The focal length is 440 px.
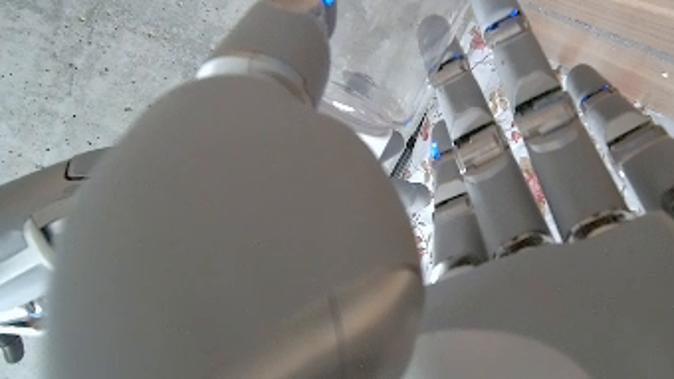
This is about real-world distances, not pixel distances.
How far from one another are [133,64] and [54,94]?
105mm

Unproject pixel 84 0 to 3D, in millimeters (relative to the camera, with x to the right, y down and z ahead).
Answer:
(-331, -239, 678)

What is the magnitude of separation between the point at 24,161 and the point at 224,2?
1.162 feet

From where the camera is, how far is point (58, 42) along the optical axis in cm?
69.7

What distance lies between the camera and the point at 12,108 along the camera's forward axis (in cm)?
72.4

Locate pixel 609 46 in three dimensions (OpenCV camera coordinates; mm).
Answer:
(220, -106, 311)

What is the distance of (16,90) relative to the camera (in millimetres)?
713

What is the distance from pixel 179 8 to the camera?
2.353ft

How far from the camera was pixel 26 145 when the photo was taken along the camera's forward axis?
0.755m

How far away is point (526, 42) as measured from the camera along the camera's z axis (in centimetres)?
12.5

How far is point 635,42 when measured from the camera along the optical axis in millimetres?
263

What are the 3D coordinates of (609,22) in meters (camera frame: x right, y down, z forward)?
(0.179, -0.101, 0.252)

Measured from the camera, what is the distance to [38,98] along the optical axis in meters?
0.727

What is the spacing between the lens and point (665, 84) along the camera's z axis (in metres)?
0.314
